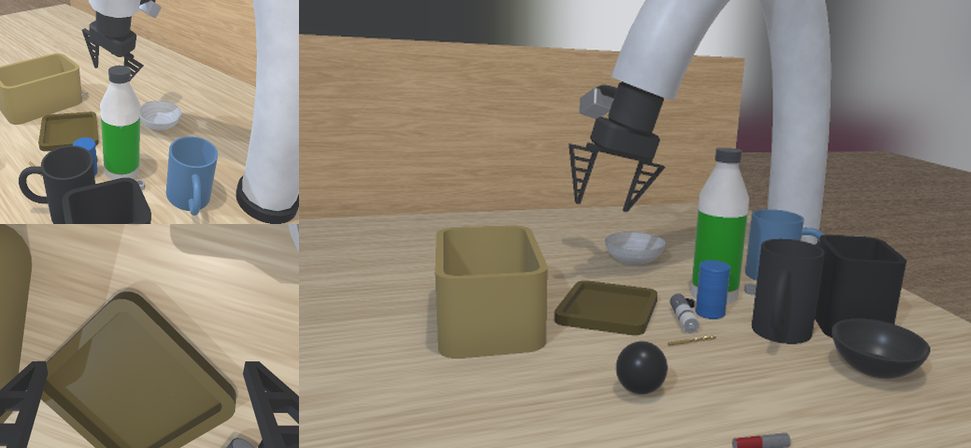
Along the camera's viewing axis, point (165, 266) is 21.2 cm out.
The tray @ (135, 385) has a depth from the camera of 25.1 cm.
Point (229, 436) has a depth from the camera of 25.7 cm.
Weighing point (268, 330) against point (151, 406) for camera distance, the nearer is point (268, 330).
Checking point (198, 283) against point (39, 380), the one with less depth is point (39, 380).
Point (14, 238) is at a depth of 21.8 cm.
